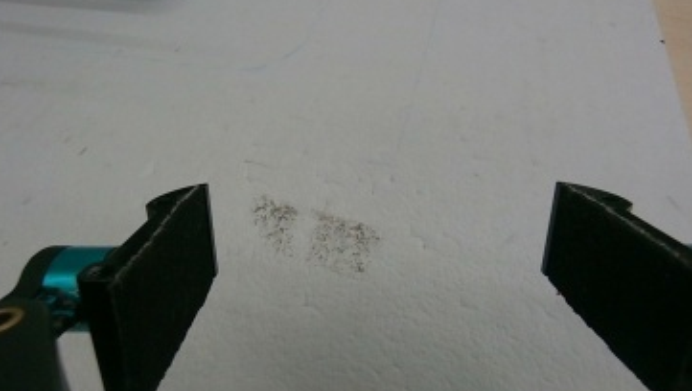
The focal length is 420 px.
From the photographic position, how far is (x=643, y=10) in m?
0.25

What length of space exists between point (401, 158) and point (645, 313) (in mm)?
123

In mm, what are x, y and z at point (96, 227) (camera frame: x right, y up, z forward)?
(-104, -13, 171)

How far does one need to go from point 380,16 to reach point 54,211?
0.21 metres

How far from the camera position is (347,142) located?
19.4cm

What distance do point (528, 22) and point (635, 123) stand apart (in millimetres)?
94

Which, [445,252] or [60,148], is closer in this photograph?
[445,252]

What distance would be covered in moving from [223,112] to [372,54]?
0.09 m

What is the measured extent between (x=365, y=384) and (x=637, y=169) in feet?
0.47

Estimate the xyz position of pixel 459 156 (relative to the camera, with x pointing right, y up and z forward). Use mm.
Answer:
(50, 17, 185)

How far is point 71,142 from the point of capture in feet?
0.67

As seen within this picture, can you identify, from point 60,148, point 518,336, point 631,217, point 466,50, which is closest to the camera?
point 631,217

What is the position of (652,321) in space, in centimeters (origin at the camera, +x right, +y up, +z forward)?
(5.1, -2.1, 7.1)

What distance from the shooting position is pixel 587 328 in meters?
0.14

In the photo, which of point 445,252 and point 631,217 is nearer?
point 631,217

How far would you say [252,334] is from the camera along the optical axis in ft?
0.46

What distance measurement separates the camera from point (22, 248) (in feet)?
0.55

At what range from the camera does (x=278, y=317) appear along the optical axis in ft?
0.47

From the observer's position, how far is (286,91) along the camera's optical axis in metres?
0.22

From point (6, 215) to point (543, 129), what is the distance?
0.24m

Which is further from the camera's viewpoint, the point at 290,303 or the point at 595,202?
the point at 290,303

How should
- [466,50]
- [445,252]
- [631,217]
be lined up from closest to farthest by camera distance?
[631,217]
[445,252]
[466,50]

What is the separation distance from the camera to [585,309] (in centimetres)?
8.7
